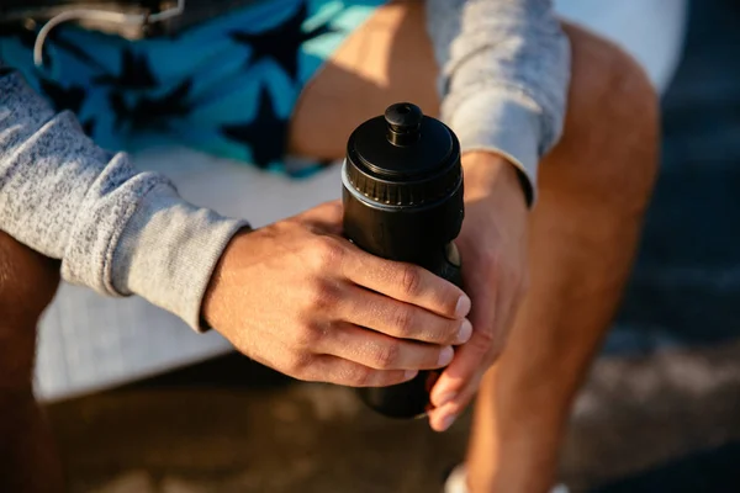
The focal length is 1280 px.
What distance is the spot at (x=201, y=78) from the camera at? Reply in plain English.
The estimated depth of the spot at (x=201, y=78) from the camera is 107.6 cm.

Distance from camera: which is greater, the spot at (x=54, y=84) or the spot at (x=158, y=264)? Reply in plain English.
Of the two, the spot at (x=54, y=84) and the spot at (x=158, y=264), the farther is the spot at (x=54, y=84).

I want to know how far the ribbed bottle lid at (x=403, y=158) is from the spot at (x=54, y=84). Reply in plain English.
From the ribbed bottle lid at (x=403, y=158) to the spot at (x=54, y=84) it is 37.2 cm.

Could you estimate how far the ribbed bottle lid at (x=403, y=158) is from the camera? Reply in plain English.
The camera depth at the ribbed bottle lid at (x=403, y=158) is 77.2 cm.

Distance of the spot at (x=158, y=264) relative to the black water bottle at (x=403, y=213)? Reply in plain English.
The 3D distance between the black water bottle at (x=403, y=213) and the spot at (x=158, y=264) comes to 18.6 cm.

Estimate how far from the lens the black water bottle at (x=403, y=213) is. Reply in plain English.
The camera sees the black water bottle at (x=403, y=213) at a depth of 77.9 cm.

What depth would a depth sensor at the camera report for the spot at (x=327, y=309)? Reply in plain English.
The depth of the spot at (x=327, y=309) is 83.0 cm.

